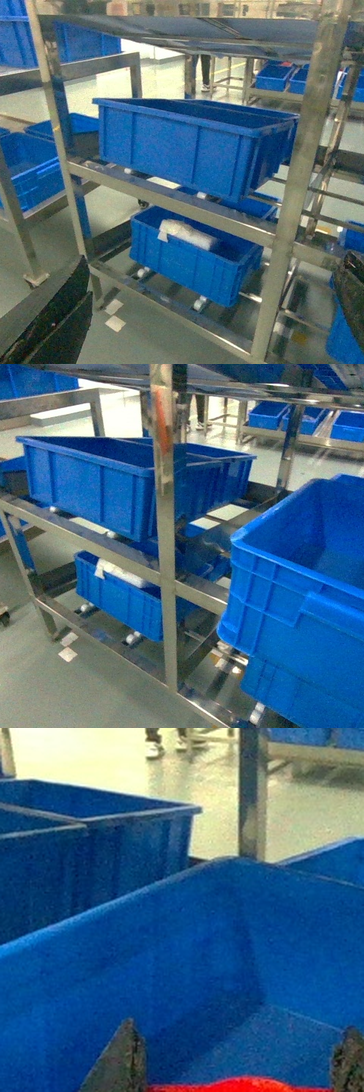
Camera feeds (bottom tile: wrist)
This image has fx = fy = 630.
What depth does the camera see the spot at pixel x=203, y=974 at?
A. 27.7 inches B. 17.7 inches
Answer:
A. 27.7 inches
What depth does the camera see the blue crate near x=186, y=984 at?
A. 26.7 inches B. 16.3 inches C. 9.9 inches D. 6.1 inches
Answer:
A. 26.7 inches
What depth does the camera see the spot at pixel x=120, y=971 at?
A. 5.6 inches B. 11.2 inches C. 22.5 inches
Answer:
C. 22.5 inches
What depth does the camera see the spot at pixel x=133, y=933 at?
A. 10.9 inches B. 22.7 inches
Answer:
B. 22.7 inches
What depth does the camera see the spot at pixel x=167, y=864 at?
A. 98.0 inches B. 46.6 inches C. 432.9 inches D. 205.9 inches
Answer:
B. 46.6 inches
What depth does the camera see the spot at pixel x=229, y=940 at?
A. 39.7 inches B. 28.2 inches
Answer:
B. 28.2 inches
